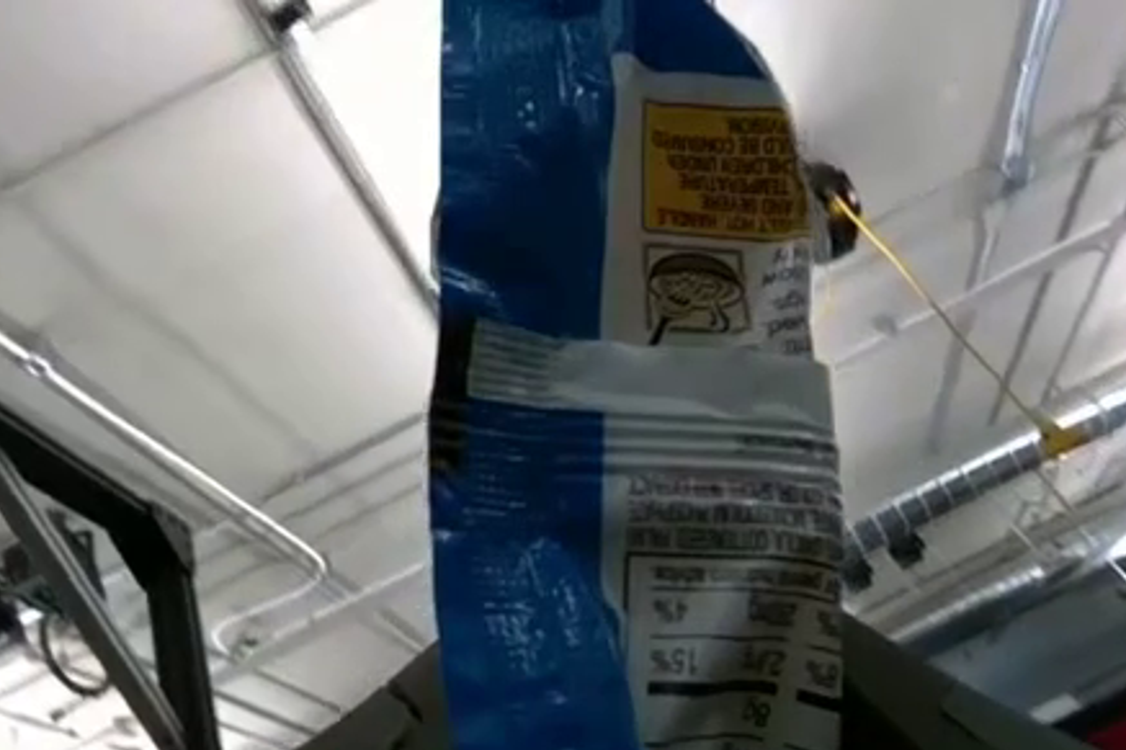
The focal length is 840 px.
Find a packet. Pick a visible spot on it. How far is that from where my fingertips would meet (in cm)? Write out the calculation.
Where the fingertips would meet: pixel (630, 610), depth ≈ 10.9 cm
Packet: pixel (640, 519), depth ≈ 7.1 cm
Ahead = object depth − fingertip depth = 7.1 − 10.9 = -3.8 cm
Right of the fingertips ≈ -0.3 cm
Down from the fingertips ≈ -1.4 cm
Straight-line distance = √(ahead² + right² + down²) = √((-3.8)² + (-0.3)² + (-1.4)²) = 4.1 cm
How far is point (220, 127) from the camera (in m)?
1.84
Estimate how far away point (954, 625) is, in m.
4.74
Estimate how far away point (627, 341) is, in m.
0.07
